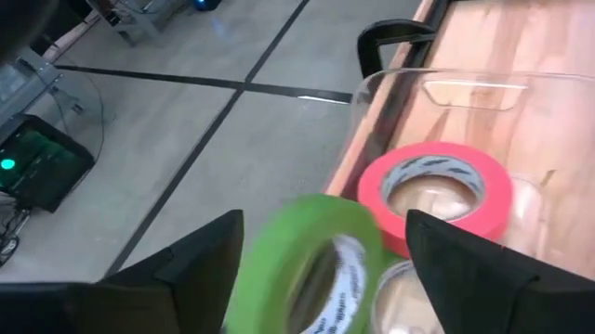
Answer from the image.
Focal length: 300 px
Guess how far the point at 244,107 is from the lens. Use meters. 1.93 m
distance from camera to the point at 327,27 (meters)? 2.10 m
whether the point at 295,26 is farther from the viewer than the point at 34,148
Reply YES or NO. YES
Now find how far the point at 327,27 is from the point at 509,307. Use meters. 2.29 m
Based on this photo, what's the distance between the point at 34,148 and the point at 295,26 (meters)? 1.94 m
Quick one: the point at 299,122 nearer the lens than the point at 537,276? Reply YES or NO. NO
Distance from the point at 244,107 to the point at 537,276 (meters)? 1.95 m
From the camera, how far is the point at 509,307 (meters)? 0.06 m
